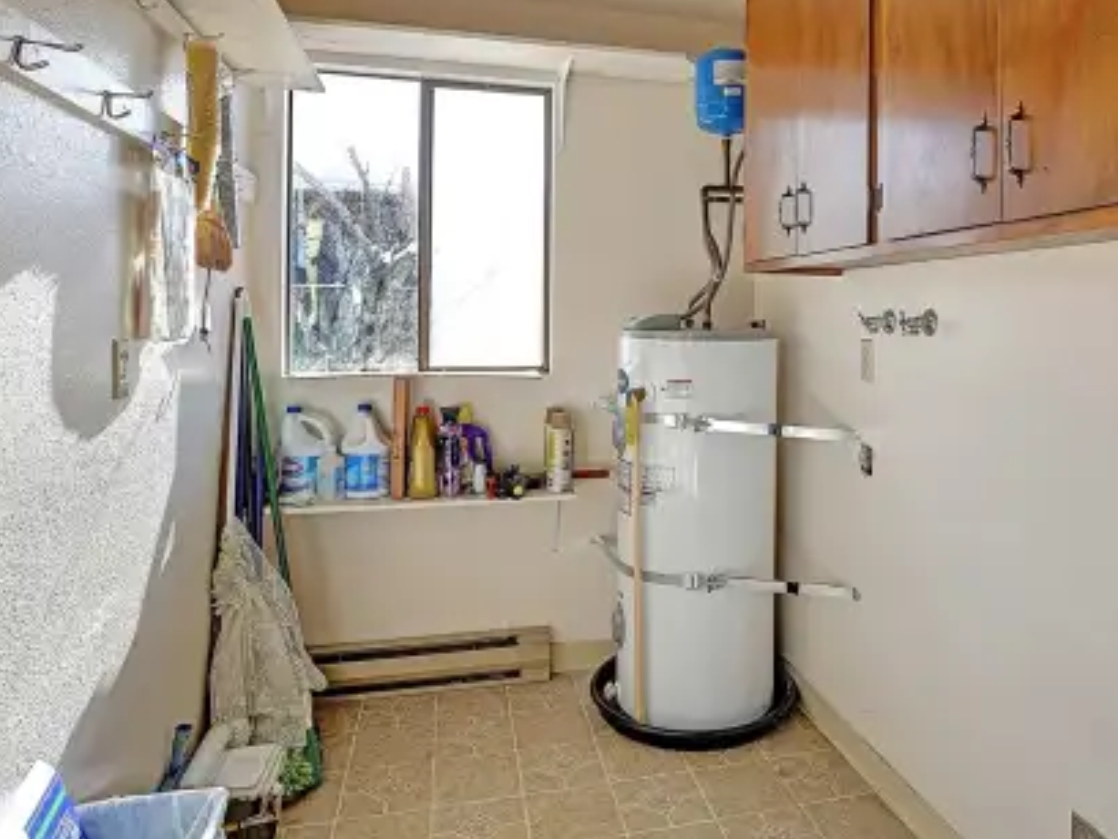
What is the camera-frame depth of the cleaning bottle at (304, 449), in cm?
289.3
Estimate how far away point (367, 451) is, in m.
2.932
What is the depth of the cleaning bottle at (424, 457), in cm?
296.1
